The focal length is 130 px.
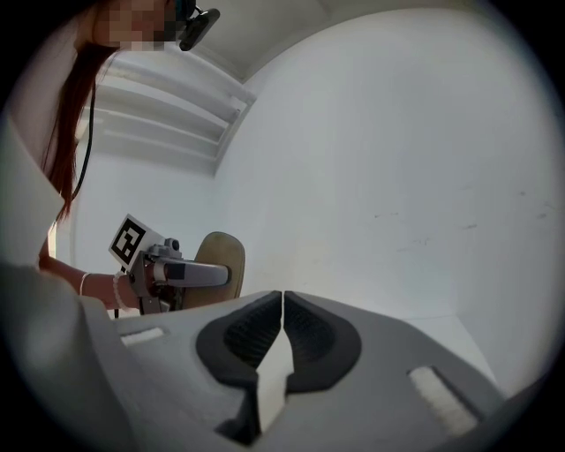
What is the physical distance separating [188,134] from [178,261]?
137.4cm

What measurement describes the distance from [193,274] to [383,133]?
0.597m

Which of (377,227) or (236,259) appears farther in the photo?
(377,227)

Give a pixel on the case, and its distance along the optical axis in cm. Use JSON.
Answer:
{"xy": [222, 261], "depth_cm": 18.4}

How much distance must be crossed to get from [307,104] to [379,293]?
2.686 ft

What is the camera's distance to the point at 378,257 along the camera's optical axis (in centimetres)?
32.6

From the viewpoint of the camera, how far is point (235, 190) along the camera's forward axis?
81.3cm

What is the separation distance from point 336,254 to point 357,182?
24.1 cm

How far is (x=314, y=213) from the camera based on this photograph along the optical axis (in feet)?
1.544

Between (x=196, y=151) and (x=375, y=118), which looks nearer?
(x=375, y=118)

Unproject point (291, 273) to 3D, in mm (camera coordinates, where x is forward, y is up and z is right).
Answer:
(505, -191, 34)

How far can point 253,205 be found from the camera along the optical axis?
0.683 meters

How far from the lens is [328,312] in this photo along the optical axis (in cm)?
6.9

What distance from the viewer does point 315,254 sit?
45.3 centimetres

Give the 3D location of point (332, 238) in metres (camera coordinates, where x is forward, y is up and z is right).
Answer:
(0.421, -0.046, 0.161)

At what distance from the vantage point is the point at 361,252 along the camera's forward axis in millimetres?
358

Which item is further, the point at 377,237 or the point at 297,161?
the point at 297,161

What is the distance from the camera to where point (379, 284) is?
31.2 centimetres
